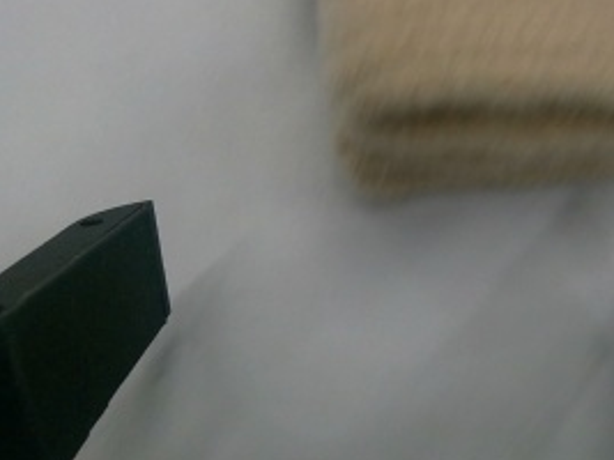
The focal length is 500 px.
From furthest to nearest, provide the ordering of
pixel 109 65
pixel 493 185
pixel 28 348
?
pixel 109 65, pixel 493 185, pixel 28 348

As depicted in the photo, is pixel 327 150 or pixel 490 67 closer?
pixel 490 67

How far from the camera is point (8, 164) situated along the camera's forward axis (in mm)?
132

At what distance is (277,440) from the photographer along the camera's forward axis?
100mm

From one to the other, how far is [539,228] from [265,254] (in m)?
0.064

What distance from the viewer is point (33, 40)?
0.147 metres

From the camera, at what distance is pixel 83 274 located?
0.231ft

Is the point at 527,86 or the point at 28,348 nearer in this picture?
the point at 28,348

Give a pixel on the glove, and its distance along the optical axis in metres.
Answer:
(513, 67), 0.086 metres

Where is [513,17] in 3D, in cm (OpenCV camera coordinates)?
(3.9, -4.0, 8.9)

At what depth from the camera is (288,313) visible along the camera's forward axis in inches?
4.33

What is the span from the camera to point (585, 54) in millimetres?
87

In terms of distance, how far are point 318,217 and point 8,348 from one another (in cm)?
7.1

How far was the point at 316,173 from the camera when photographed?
12.3 centimetres

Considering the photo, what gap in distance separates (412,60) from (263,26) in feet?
0.222

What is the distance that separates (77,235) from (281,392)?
51 mm

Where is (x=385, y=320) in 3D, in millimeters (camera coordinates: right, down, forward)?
(17, 20, 107)

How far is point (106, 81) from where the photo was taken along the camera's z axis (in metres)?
0.139
